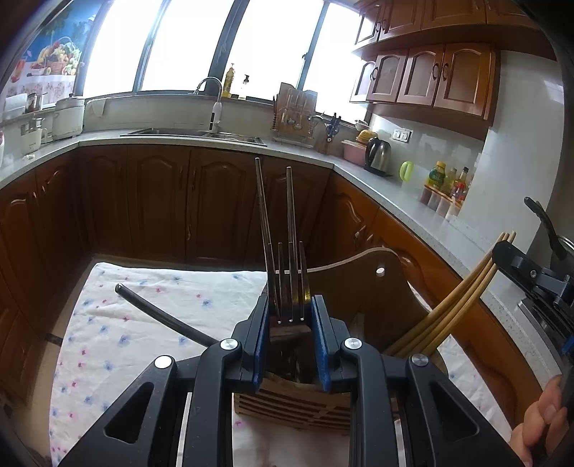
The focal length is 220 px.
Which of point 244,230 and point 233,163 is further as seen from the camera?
point 244,230

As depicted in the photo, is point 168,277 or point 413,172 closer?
point 168,277

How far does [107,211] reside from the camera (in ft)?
3.020

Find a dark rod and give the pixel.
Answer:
[161, 316]

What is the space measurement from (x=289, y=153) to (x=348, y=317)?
997 millimetres

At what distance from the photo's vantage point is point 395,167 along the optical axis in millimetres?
1361

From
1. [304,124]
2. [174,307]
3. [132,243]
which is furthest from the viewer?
[304,124]

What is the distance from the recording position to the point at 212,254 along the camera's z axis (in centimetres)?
123.8

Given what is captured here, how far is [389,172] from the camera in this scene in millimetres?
1365

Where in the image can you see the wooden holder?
(292, 404)

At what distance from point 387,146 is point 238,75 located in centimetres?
112.0

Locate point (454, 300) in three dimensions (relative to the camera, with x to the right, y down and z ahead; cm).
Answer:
(12.2, 4.0, 12.7)

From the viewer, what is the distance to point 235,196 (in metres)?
1.071

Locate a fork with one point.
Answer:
(289, 287)

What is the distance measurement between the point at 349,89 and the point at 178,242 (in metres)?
1.750

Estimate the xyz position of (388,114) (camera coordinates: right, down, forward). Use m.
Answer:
(0.740, -0.991, 1.337)

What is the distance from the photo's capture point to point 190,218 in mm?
1083

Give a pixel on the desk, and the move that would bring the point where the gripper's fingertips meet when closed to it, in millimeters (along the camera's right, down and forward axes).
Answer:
(118, 345), offset (-204, 84, 52)

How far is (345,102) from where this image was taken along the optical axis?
1530 mm

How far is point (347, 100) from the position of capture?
4.993 ft

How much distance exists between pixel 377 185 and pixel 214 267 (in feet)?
3.298
